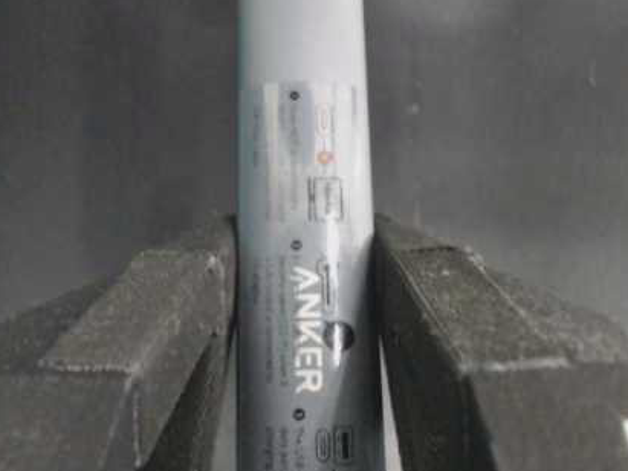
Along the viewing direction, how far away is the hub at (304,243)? The depth is 14.3 cm.
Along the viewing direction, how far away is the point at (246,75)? The depth is 15.2 cm.
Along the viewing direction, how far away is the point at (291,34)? The depth is 14.8 cm.
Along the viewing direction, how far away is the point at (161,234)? The depth is 24.6 cm.
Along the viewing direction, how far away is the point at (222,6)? The depth is 25.2 cm.
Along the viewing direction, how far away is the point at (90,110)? The depth is 24.8 cm.
